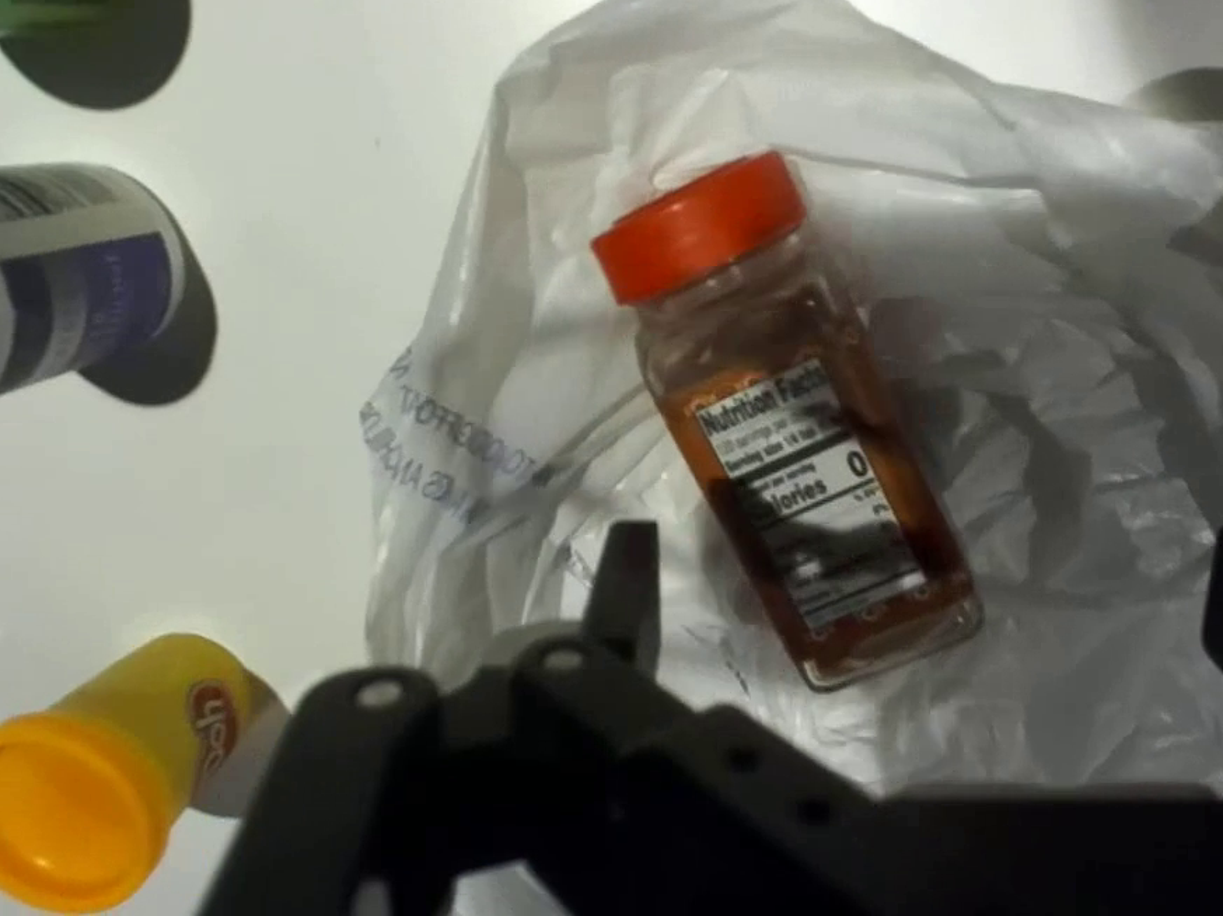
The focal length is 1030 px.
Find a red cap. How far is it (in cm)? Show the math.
Position in the image: (736, 210)
Edges: (606, 275), (793, 181)
Size in the image = √((793 − 606)² + (275 − 181)²) = 209 px
Physical size ≈ 4.0 cm
Distance from the camera = focal length × physical size / size in the image = 1030 × 4.0 / 209 = 19.7 cm
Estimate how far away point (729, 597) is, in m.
0.26
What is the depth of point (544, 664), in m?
0.11
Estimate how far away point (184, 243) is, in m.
0.25
